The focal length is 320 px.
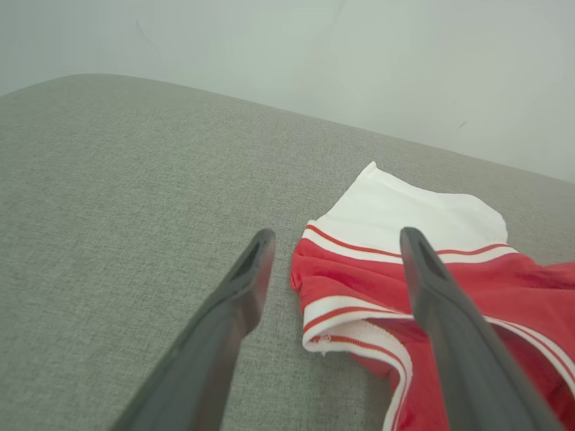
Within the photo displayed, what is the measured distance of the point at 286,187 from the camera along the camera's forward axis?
0.260 m

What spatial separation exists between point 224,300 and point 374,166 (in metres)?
0.240

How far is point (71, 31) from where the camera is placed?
0.580m

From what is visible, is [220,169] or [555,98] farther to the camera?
[555,98]

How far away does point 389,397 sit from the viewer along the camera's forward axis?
0.146 meters

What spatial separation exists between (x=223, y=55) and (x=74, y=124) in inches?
13.05

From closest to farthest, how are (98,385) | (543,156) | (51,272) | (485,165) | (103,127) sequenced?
(98,385) < (51,272) < (103,127) < (485,165) < (543,156)

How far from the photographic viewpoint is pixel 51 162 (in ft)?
0.831

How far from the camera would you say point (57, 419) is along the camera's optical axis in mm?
134

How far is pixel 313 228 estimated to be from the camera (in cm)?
20.9

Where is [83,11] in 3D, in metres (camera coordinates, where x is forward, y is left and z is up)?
(0.560, 0.335, 0.338)

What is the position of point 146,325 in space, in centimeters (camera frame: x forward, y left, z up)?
(16.5, 7.0, -5.6)

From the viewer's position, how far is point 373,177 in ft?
0.925

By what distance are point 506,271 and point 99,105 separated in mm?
403

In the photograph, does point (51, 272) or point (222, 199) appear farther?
point (222, 199)

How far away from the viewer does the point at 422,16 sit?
1.552 ft

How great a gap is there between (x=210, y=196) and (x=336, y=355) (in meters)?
0.145

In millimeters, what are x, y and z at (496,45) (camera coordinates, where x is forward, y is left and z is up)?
(471, -344, 284)

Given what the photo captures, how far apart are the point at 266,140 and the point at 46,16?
52.7cm

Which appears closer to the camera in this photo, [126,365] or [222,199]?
[126,365]

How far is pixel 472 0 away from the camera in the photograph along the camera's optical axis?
44.7cm

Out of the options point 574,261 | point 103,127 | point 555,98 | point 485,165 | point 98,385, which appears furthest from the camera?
point 555,98

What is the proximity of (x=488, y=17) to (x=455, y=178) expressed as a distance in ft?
1.090
